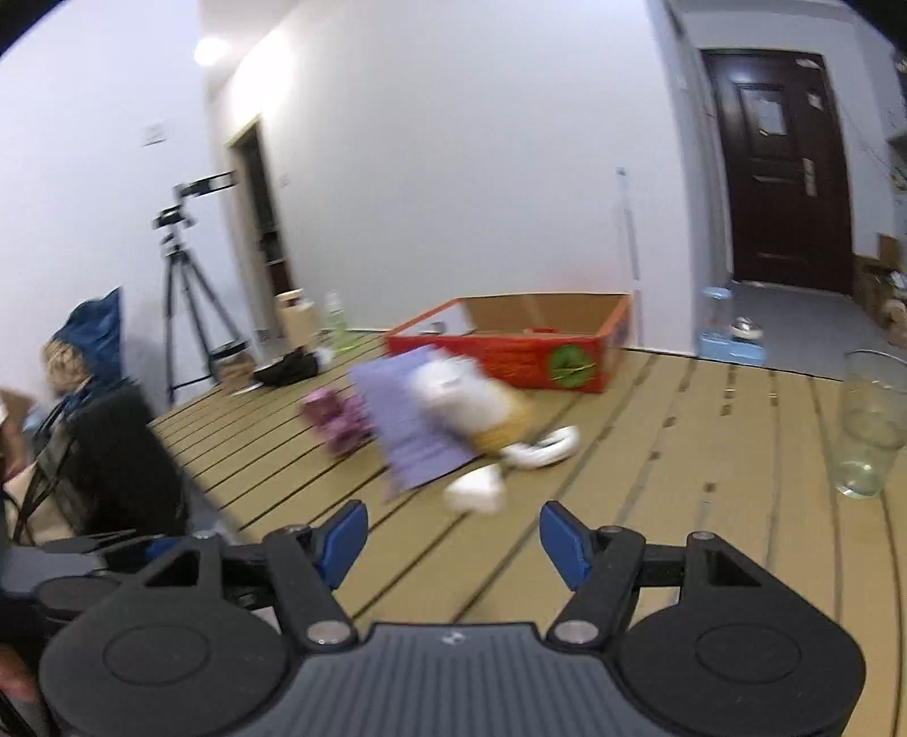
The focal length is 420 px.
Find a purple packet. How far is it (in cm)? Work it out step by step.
Pixel: (411, 420)
Endpoints: (389, 356), (436, 479)
Apparent span = √((436 - 389)² + (479 - 356)²) = 132 px
True span ≈ 13.2 cm
Distance from the camera = focal length × true span / apparent span = 420 × 13.2 / 132 = 42.0 cm
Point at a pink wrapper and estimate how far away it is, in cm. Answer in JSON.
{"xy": [335, 423], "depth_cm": 44.0}
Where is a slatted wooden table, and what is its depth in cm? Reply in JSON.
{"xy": [681, 482], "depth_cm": 30.9}
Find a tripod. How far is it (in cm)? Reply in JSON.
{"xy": [170, 307], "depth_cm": 107.0}
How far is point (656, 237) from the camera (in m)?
1.371
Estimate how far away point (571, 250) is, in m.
1.627
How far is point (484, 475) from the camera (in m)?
0.349
